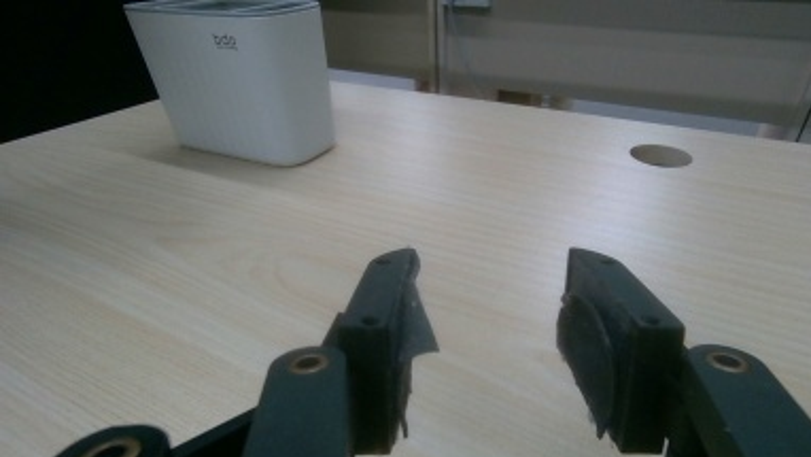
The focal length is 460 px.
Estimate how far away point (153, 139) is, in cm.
41.8
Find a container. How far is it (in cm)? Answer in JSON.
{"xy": [234, 79], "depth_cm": 33.3}
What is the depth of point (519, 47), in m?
1.55
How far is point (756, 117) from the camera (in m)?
1.38
